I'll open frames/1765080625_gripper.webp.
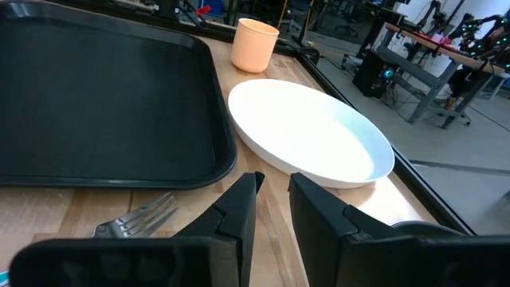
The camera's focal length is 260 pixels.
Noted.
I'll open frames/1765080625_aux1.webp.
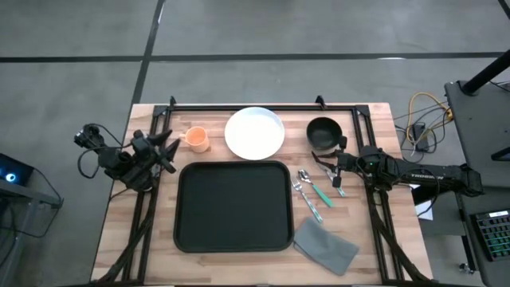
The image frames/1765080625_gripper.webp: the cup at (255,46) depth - 51.8 cm.
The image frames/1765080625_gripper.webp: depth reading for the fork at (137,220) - 21.6 cm.
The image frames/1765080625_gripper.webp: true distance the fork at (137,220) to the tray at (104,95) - 21.5 cm.
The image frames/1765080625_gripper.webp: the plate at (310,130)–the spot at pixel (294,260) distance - 23.7 cm.
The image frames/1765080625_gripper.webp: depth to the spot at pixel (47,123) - 28.5 cm.
